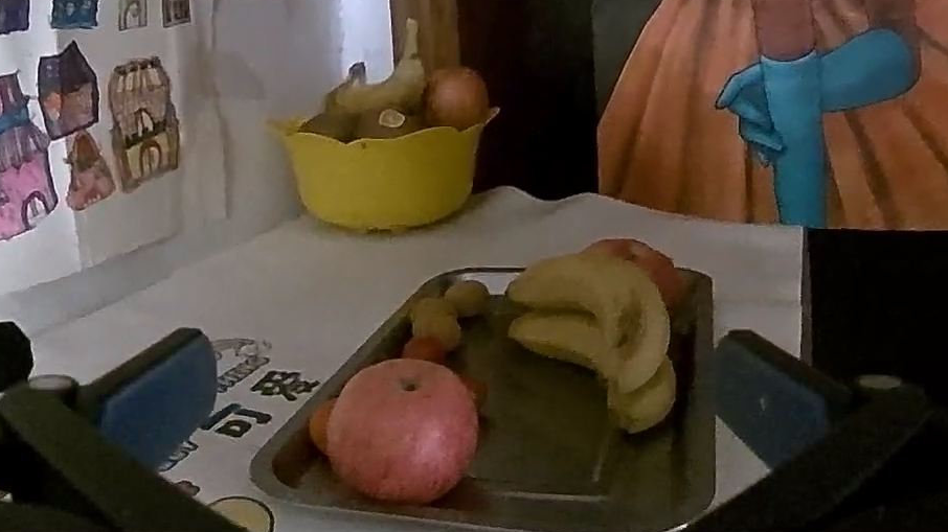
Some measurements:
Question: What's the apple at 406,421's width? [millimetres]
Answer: 64 mm

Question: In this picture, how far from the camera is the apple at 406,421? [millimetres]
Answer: 307 mm

